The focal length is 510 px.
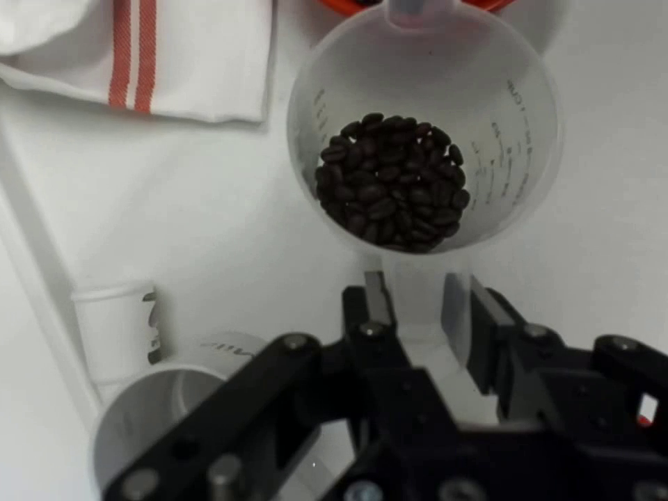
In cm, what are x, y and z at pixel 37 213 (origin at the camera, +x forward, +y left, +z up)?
(31.9, 18.8, 2.4)

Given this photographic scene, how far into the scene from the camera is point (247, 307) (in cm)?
31.3

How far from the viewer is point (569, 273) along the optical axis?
30.8 centimetres

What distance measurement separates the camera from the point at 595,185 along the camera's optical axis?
310 mm

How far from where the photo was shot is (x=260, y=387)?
10.4 centimetres

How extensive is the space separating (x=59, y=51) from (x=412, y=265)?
0.250 m

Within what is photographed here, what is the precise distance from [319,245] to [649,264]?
19.5cm

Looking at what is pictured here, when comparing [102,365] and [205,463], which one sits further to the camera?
[102,365]

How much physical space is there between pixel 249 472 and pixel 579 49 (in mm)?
319

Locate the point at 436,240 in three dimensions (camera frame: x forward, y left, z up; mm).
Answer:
(201, -40, 4)

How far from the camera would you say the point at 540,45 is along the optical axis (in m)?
0.315

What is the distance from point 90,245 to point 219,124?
111 millimetres

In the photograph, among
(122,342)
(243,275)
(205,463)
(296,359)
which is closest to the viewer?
(205,463)

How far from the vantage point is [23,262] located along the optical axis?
300 millimetres

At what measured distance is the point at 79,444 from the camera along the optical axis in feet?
1.019

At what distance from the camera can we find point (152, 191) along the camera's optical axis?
0.319 m

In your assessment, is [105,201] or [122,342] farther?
[105,201]

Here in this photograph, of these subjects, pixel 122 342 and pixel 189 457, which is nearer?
pixel 189 457

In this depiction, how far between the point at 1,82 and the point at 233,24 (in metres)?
0.156

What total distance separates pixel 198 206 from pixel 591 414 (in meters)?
0.265

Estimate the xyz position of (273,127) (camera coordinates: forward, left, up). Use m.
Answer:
(0.317, 0.038, 0.077)

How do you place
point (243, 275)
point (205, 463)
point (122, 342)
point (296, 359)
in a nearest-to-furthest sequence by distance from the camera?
point (205, 463)
point (296, 359)
point (122, 342)
point (243, 275)

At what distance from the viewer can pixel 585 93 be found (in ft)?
1.026
